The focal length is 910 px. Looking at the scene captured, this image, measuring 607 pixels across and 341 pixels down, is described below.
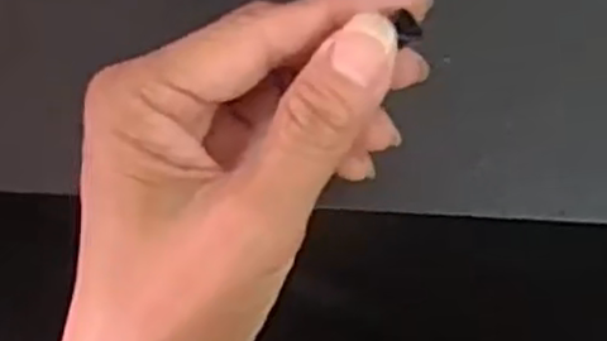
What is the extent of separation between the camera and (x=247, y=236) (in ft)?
0.70

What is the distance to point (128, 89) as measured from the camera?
228mm

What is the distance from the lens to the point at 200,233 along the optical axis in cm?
21.8

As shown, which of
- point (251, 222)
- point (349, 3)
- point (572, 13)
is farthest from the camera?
point (572, 13)

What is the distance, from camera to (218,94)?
233 millimetres

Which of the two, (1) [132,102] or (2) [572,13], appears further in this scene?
(2) [572,13]

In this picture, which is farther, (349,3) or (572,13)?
(572,13)

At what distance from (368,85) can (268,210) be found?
4.0cm

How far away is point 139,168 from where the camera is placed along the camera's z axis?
0.740ft

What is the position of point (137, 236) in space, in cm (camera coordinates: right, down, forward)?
(-4.1, 1.6, 22.4)

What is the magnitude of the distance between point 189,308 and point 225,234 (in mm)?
20

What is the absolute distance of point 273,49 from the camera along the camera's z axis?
23.3cm

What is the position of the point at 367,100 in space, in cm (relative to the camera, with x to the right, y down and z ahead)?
(1.6, -1.7, 22.7)

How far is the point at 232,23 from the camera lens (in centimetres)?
23.6

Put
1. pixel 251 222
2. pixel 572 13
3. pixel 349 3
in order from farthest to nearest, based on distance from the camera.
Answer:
pixel 572 13, pixel 349 3, pixel 251 222

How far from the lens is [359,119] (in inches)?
8.97

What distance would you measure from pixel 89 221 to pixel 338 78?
0.07 metres

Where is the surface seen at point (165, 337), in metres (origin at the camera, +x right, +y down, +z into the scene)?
(-0.033, 0.040, 0.220)

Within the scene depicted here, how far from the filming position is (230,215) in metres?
0.21

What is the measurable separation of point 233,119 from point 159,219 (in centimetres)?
4.8

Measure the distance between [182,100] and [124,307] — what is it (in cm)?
5.4

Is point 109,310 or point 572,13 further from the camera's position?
point 572,13
